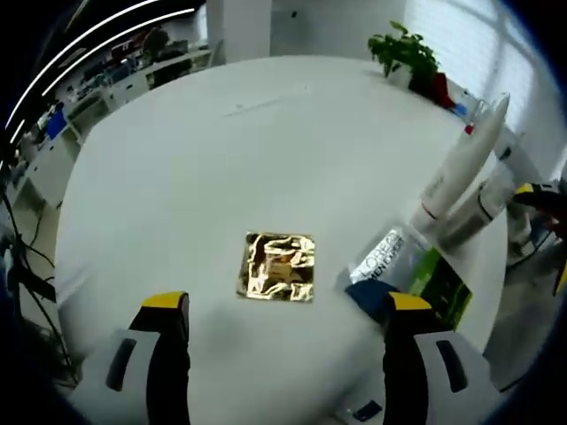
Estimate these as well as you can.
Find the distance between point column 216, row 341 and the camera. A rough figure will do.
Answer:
12 centimetres.
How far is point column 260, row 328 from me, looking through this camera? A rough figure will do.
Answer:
13 centimetres.
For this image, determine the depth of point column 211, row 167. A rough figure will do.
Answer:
23 centimetres.
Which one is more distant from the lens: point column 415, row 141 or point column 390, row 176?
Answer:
Point column 415, row 141.
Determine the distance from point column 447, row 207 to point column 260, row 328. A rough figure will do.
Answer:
21 centimetres.
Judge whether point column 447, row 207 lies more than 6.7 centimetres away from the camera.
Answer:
Yes.
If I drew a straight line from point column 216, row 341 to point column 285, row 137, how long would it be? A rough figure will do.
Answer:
28 centimetres.
